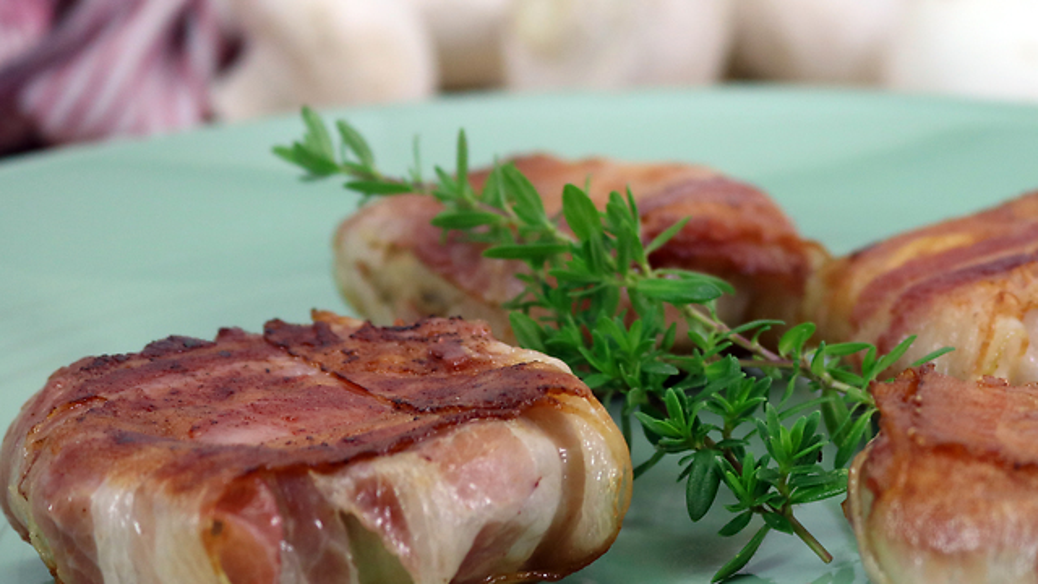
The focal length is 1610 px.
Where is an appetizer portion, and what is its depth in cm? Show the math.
Pixel: (660, 193)
Edges: (339, 257), (811, 242)
Span in pixels = sqrt((811 - 339)**2 + (257 - 242)**2) = 472 px
Physical span ~ 6.9 cm
Depth = focal length * physical span / span in pixels = 1610 * 6.9 / 472 = 23.5 cm
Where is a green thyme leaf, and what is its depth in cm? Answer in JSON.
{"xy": [701, 484], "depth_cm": 17.4}
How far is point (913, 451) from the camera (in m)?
0.162
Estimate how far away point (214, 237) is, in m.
0.289
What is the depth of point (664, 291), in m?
0.187
